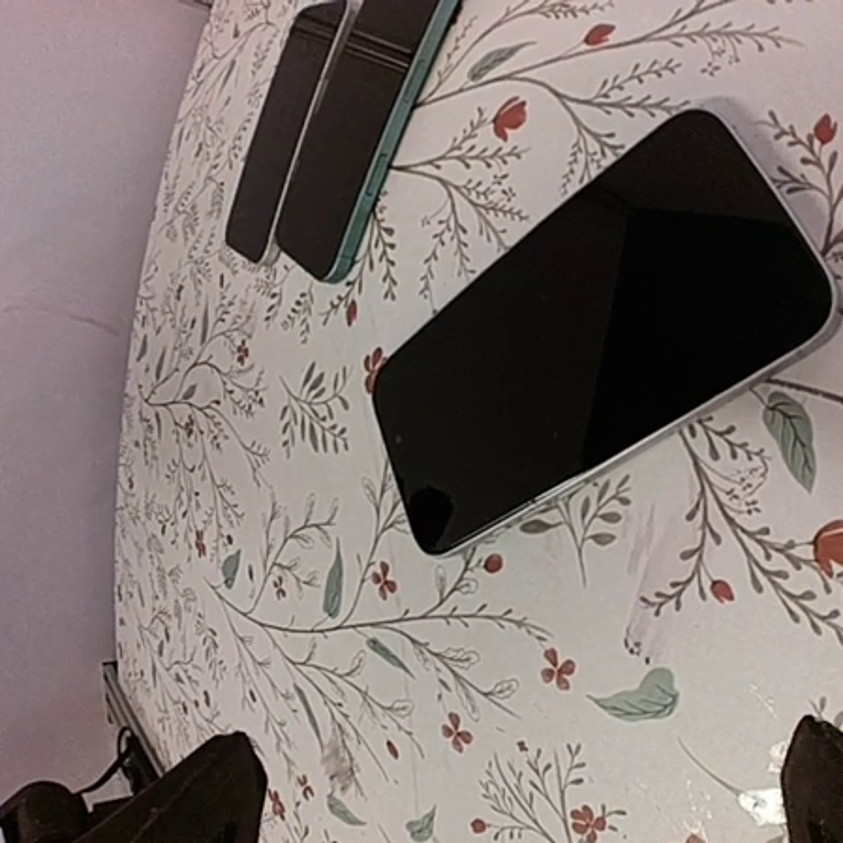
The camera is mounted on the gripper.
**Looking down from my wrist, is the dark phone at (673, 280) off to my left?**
no

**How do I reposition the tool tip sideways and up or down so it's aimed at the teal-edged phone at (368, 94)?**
60 millimeters to the left, 120 millimeters up

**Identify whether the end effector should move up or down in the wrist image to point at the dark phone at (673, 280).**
up

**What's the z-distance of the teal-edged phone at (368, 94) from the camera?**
roughly 236 millimeters

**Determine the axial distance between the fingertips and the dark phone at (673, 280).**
roughly 88 millimeters

